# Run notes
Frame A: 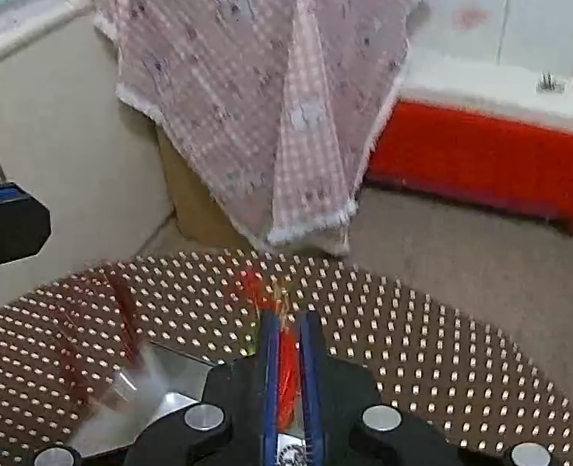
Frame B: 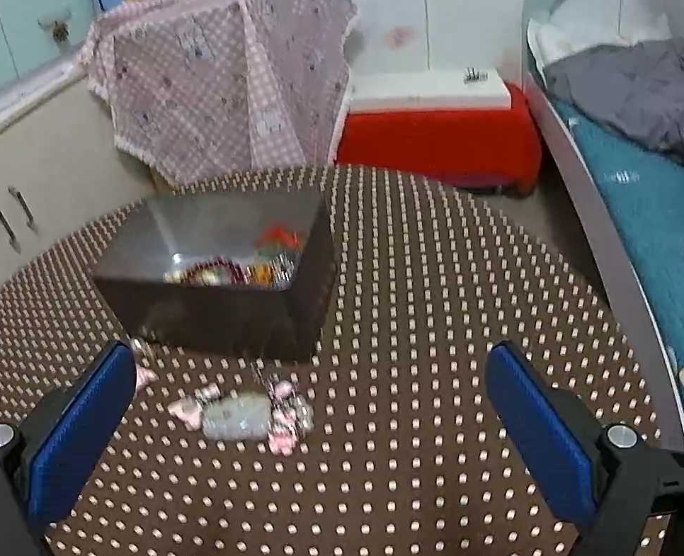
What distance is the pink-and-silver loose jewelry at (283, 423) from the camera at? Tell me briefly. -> That's 23.0 centimetres.
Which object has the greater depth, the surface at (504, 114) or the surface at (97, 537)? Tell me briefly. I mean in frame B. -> The surface at (504, 114).
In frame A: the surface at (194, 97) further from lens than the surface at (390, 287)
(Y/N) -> Y
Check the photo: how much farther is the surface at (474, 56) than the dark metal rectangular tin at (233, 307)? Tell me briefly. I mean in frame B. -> 121.8 centimetres more distance.
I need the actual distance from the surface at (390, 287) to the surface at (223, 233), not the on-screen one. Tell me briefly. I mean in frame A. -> Straight line: 98.7 centimetres.
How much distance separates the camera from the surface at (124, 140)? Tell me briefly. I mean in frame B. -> Close to 104.7 centimetres.
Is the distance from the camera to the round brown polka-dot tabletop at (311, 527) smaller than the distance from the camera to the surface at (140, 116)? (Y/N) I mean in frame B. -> Y
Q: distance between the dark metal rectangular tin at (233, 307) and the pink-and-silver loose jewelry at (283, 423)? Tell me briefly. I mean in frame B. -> Best guess: 7.1 centimetres.
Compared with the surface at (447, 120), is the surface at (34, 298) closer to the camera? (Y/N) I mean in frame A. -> Y
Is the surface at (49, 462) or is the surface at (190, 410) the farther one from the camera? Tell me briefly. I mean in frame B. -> Farther: the surface at (190, 410)
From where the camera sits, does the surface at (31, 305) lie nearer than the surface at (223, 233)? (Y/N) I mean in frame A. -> Y
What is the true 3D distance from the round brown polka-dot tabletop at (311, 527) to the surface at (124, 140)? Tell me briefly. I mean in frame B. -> About 114.3 centimetres.
